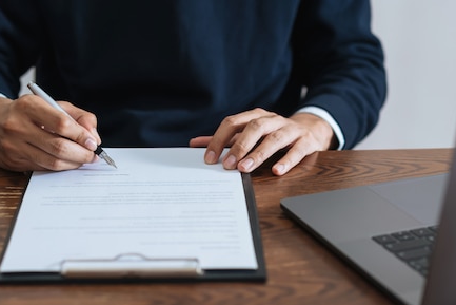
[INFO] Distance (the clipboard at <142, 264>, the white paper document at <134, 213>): 10.1 centimetres.
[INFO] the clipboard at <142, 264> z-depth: 83.4 centimetres.
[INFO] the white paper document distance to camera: 92.7 centimetres.
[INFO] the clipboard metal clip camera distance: 83.2 centimetres.
